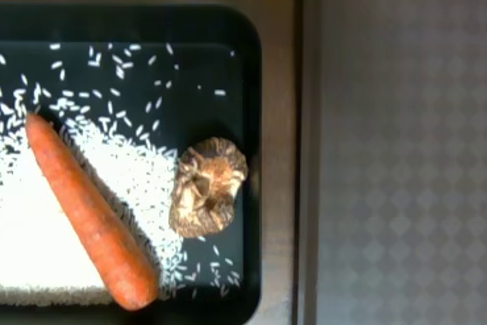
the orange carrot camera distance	252 millimetres.
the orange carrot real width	23 millimetres.
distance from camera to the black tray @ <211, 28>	265 millimetres.
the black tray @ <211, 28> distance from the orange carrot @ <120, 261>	152 millimetres.
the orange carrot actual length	134 millimetres.
